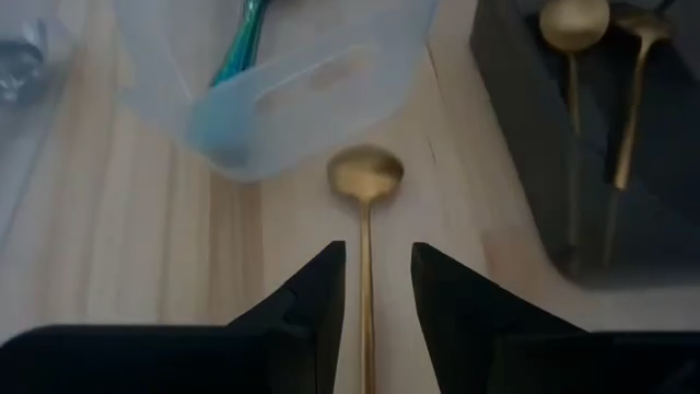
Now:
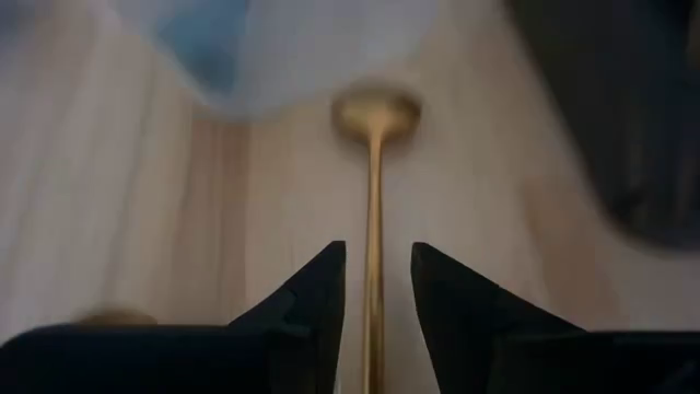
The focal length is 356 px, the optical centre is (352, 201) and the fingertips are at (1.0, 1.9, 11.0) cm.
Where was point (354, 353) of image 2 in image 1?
[351, 372]
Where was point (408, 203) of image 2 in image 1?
[393, 249]
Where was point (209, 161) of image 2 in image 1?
[228, 223]
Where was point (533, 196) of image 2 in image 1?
[492, 244]
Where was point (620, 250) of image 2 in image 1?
[559, 291]
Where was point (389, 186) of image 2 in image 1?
[377, 236]
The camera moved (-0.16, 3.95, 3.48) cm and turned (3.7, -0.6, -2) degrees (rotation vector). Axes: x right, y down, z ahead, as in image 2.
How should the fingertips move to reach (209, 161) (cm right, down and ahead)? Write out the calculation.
Same point in image 1: (228, 223)
Lens distortion: small
With the camera's turn undone = (228, 223) rotated by (-3.7, 0.6, 2) degrees = (230, 242)
Shift in y = 242 − 161 = 81 px
Pixels from centre = 242 − 201 = 41 px
Depth = (focal length × move down − pixels from centre × move ahead) ÷ shift = (356 × 3.95 − 41 × 3.48) ÷ 81 = (1406.2 − 142.68) ÷ 81 = 1263.52 ÷ 81 = 15.6 cm
Right of the camera = (x − centre x) × depth ÷ focal length = (209 − 352) × 15.6 ÷ 356 = -6.3 cm
Down from the camera = (y − centre y) × depth ÷ focal length = (161 − 201) × 15.6 ÷ 356 = -1.8 cm
From the fingertips = (right, down, depth) − fingertips = (-6.3, -1.8, 15.6) − (1.0, 1.9, 11.0) = (-7.3, -3.7, 4.6) cm
Is that point where the fingertips would close? no
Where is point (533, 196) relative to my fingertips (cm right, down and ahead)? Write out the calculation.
Same point in image 1: (492, 244)
Lens distortion: small
With the camera's turn undone = (492, 244) rotated by (-3.7, 0.6, 2) degrees = (496, 273)
Shift in y = 273 − 196 = 77 px
Pixels from centre = 273 − 201 = 72 px
Depth = (focal length × move down − pixels from centre × move ahead) ÷ shift = (356 × 3.95 − 72 × 3.48) ÷ 77 = (1406.2 − 250.56) ÷ 77 = 1155.64 ÷ 77 = 15.0 cm
Right of the camera = (x − centre x) × depth ÷ focal length = (533 − 352) × 15.0 ÷ 356 = 7.6 cm
Down from the camera = (y − centre y) × depth ÷ focal length = (196 − 201) × 15.0 ÷ 356 = -0.2 cm
From the fingertips = (right, down, depth) − fingertips = (7.6, -0.2, 15.0) − (1.0, 1.9, 11.0) = (6.6, -2.1, 4.0) cm
Is that point where the fingertips would close? no
